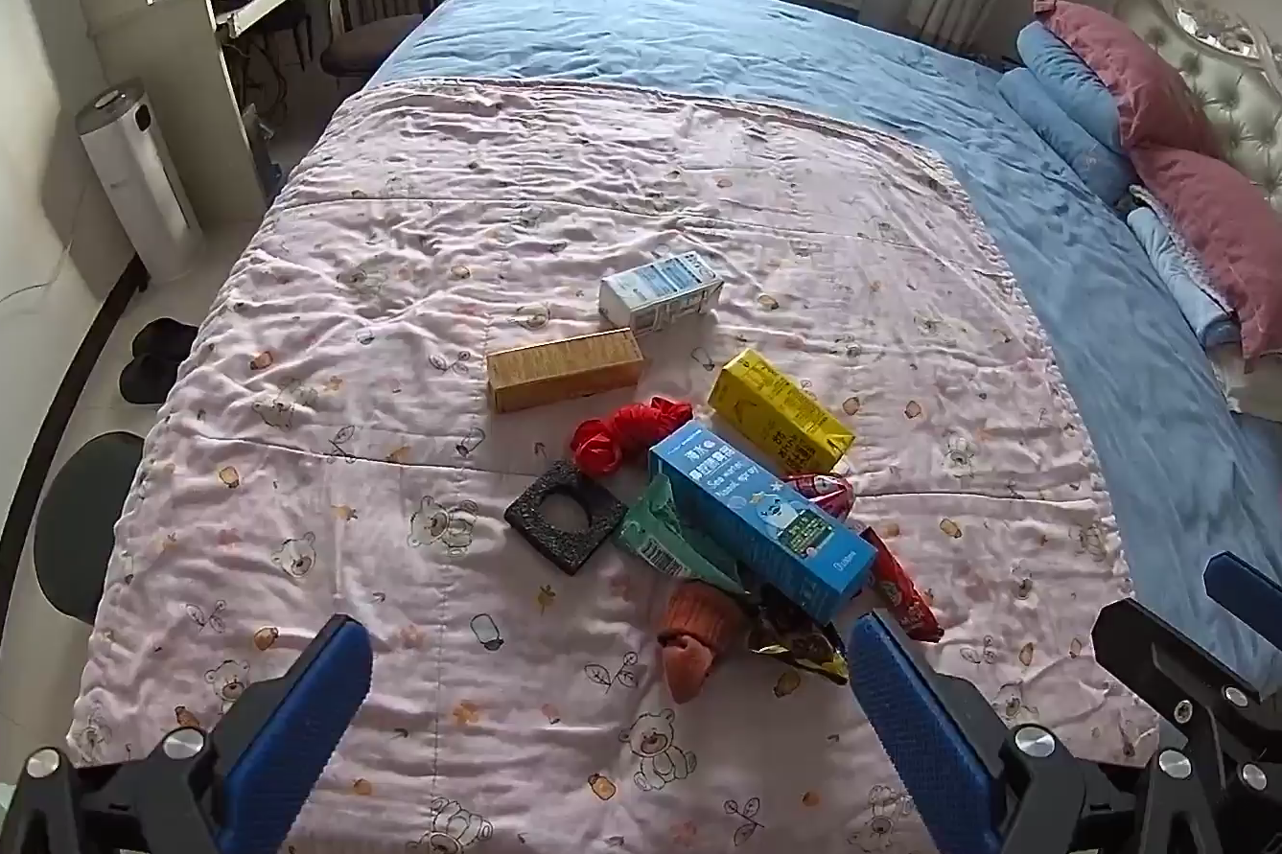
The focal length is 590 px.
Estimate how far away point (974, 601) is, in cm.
43.6
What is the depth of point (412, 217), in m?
0.609
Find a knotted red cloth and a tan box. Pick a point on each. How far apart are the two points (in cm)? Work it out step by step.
Knotted red cloth: at (598, 448), depth ≈ 44.7 cm
Tan box: at (540, 374), depth ≈ 46.6 cm
Offset across the image ≈ 7.6 cm
Depth offset = 46.6 − 44.7 = 1.9 cm
Straight-line distance = √(offset across the image² + depth offset²) = √(7.6² + 1.9²) = 7.8 cm
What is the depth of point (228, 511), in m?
0.407
